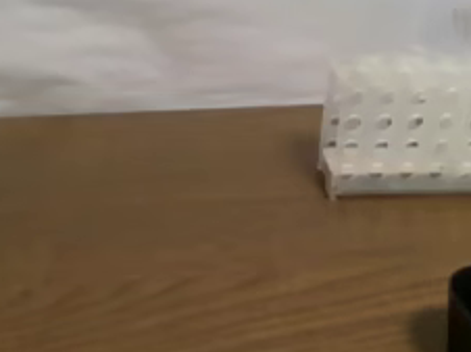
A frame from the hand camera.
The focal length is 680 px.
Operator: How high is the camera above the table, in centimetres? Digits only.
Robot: 25.4
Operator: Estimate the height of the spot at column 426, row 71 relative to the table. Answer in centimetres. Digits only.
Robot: 8.9
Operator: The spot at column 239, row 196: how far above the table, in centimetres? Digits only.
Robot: 0.0
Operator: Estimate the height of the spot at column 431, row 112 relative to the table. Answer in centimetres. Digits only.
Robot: 6.6
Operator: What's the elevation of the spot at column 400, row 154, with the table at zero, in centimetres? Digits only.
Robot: 3.4
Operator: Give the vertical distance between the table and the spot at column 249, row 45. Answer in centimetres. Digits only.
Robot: 6.2
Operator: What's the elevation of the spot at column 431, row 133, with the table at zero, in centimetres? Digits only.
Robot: 5.0
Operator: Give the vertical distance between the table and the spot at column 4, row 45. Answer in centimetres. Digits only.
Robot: 6.9
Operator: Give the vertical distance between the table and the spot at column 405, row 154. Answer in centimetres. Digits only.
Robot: 3.4
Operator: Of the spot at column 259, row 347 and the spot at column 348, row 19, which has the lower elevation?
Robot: spot at column 259, row 347
